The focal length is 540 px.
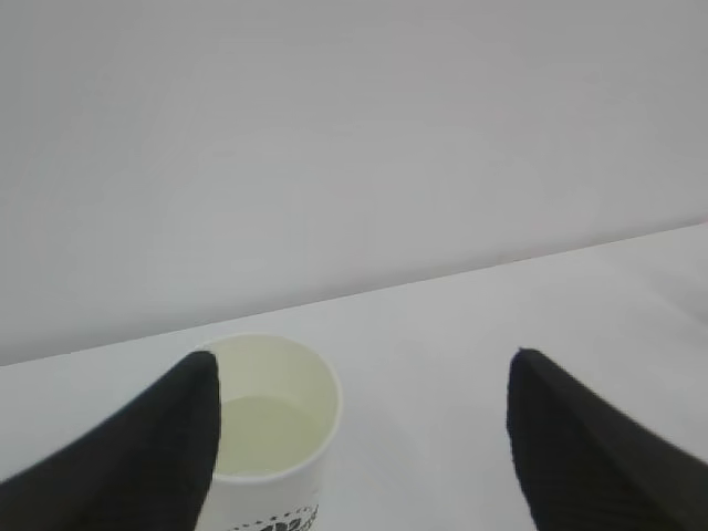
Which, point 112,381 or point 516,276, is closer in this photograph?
point 112,381

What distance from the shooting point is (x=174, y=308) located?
461 mm

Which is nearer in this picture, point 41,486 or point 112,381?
point 41,486

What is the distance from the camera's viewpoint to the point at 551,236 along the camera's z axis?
0.625 metres

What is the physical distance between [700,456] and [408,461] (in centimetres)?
20.5

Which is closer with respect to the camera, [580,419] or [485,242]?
[580,419]

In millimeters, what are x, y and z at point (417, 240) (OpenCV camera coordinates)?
(63, -7, 541)

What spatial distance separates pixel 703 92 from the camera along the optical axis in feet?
1.941

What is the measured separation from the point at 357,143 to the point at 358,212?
0.223ft

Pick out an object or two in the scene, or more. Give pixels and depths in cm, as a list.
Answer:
- cup (282, 387): 27.8 cm

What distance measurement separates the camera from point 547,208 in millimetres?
594

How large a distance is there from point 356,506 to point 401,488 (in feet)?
0.100

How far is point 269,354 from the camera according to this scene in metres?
0.275

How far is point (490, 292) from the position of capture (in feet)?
1.760

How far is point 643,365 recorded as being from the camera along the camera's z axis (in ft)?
1.498

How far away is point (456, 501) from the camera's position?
33.2 centimetres

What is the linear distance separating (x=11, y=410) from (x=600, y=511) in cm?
39.9

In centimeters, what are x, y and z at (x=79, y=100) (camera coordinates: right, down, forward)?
(-17.3, -9.3, 34.6)
